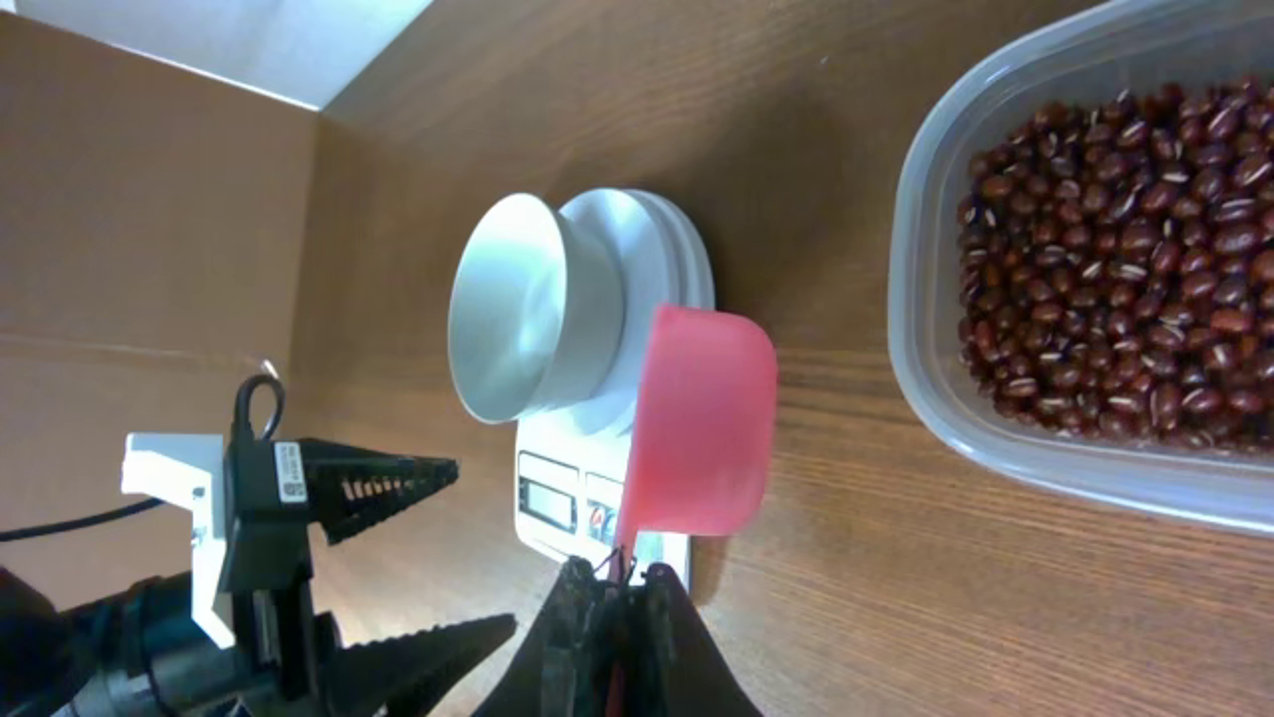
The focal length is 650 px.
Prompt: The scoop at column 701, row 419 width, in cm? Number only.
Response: 2.4

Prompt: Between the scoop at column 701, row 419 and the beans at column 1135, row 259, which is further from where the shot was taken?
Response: beans

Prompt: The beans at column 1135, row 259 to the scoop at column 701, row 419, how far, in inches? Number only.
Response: 5.4

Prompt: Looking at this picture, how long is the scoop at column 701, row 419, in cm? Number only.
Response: 3.9

